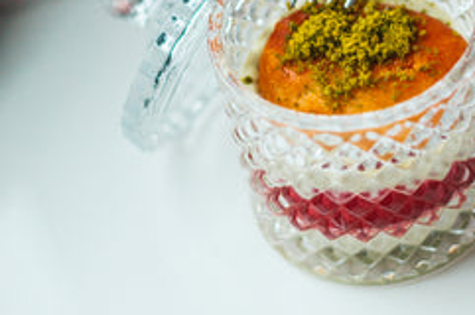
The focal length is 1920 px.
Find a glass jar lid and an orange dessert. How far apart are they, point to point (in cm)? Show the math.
Glass jar lid: at (168, 40), depth ≈ 59.2 cm
Orange dessert: at (355, 56), depth ≈ 56.5 cm
Offset across the image ≈ 5.8 cm
Depth offset = 59.2 - 56.5 = 2.7 cm
Distance = √(offset across the image² + depth offset²) = √(5.8² + 2.7²) = 6.4 cm
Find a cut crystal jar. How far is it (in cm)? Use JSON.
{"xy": [375, 154], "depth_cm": 55.4}
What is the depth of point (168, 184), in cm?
63.4
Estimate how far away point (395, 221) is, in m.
0.576
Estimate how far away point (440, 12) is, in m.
0.594
